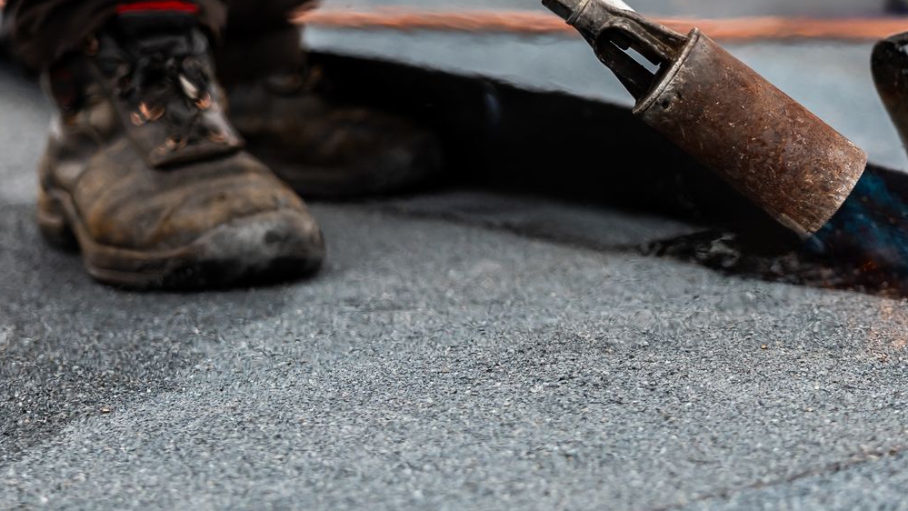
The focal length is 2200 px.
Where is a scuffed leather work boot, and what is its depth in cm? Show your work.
Pixel: (164, 169)
Opposite edges: (80, 54), (247, 284)
Span in the image = √((247 − 80)² + (284 − 54)²) = 284 px
Physical span ≈ 16.6 cm
Distance from the camera = focal length × physical span / span in the image = 2200 × 16.6 / 284 = 128.6 cm
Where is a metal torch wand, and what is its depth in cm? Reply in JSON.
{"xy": [610, 27], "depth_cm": 109.7}
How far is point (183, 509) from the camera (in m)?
0.968
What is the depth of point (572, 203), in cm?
138.8
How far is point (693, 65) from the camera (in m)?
1.086
